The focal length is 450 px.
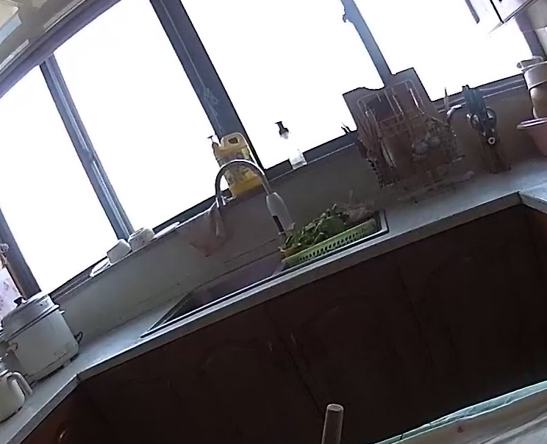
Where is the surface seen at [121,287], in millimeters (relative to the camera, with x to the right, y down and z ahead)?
(-662, 257, 1887)

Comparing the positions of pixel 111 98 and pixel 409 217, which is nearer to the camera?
pixel 409 217

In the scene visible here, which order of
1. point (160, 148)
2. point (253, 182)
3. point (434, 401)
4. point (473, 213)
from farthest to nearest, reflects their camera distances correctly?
point (160, 148)
point (253, 182)
point (434, 401)
point (473, 213)

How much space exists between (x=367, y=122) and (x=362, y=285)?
0.593 meters

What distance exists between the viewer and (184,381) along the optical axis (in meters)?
1.259

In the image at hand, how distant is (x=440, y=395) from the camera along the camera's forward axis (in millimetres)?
1117

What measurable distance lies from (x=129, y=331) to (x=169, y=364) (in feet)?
1.207

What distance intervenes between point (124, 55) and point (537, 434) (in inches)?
82.85

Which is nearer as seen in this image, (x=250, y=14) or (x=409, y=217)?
(x=409, y=217)

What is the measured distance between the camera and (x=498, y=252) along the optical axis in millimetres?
1021

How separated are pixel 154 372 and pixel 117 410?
0.753ft

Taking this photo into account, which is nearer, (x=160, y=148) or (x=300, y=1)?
(x=300, y=1)

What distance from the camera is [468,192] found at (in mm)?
1193

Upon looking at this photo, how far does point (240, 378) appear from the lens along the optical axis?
1.223 metres

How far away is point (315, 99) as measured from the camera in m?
1.790

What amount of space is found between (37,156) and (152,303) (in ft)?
3.330

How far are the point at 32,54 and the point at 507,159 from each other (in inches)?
84.91

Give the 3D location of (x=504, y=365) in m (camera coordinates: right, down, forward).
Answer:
(0.625, 0.359, 1.061)

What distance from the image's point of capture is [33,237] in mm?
2157

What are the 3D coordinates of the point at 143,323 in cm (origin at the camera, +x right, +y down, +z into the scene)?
(-47.1, 34.9, 155.9)

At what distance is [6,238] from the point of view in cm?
212.4

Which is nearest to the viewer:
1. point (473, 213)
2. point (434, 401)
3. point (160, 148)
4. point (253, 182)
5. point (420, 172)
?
point (473, 213)

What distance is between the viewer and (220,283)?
1664 mm
